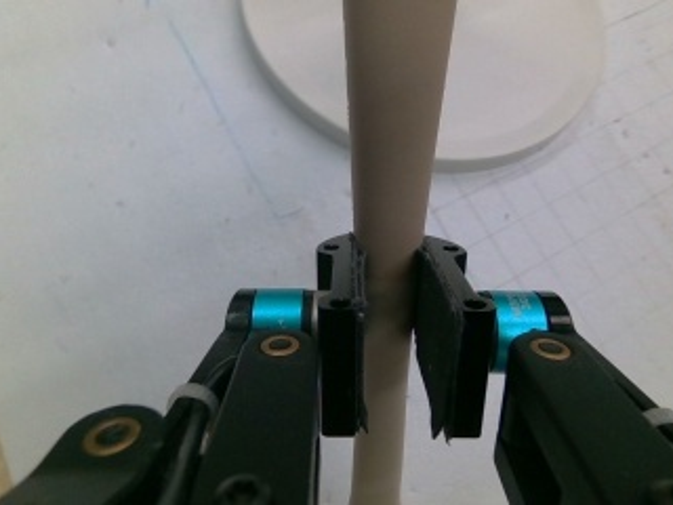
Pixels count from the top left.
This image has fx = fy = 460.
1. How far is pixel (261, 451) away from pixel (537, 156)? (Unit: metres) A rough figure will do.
It's about 0.24m.
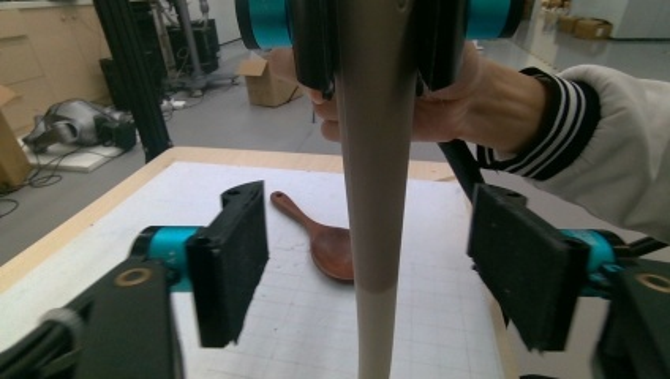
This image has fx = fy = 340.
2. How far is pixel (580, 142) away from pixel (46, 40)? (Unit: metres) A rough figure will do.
It's about 3.28m.
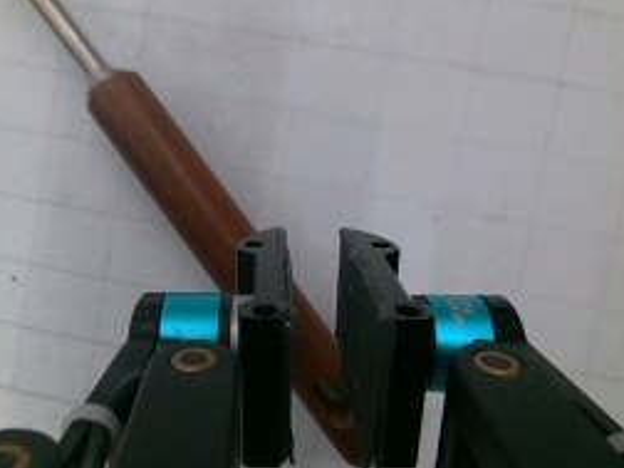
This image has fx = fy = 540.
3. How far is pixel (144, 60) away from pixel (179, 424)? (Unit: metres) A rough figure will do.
It's about 0.13m.
